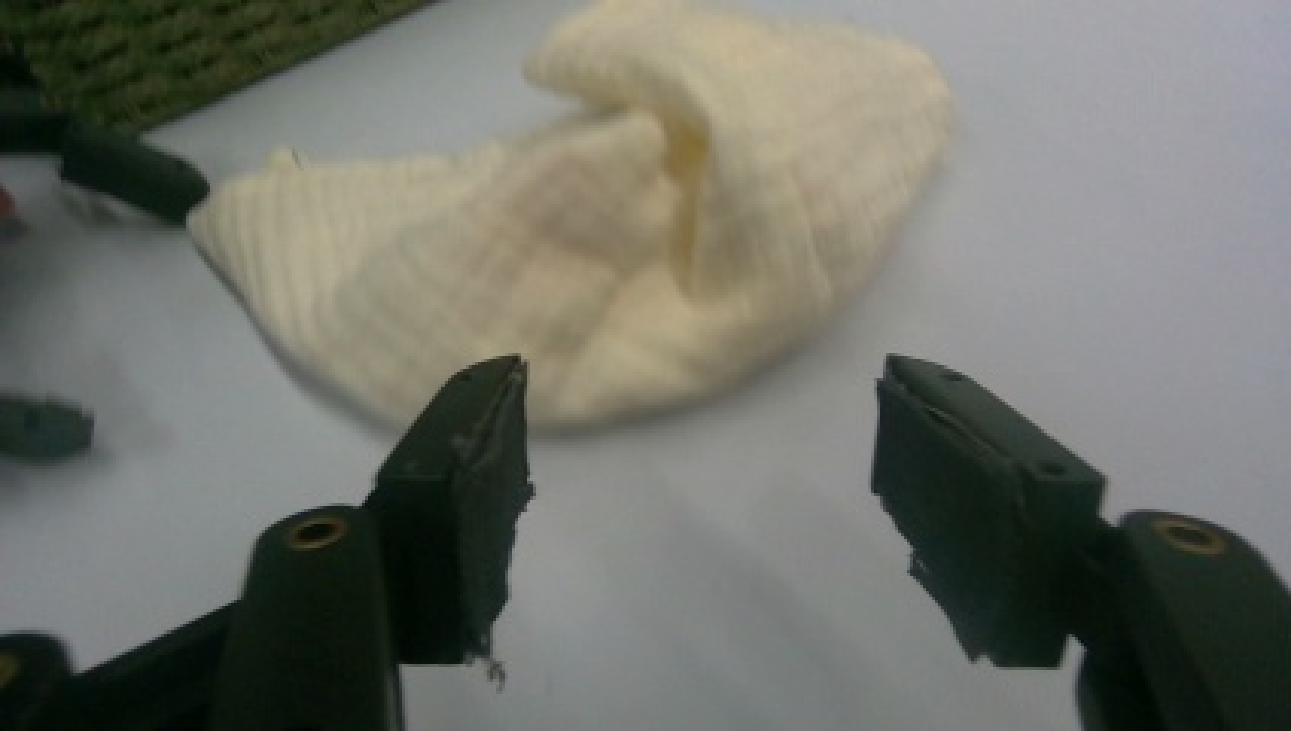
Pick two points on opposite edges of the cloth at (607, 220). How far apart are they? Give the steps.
Real size: about 21.8 cm
Edges: (308, 369), (930, 61)
Apparent size = sqrt((930 - 308)^2 + (369 - 61)^2) = 694 px
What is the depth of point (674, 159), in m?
0.18
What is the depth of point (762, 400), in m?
0.18
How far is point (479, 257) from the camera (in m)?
0.17
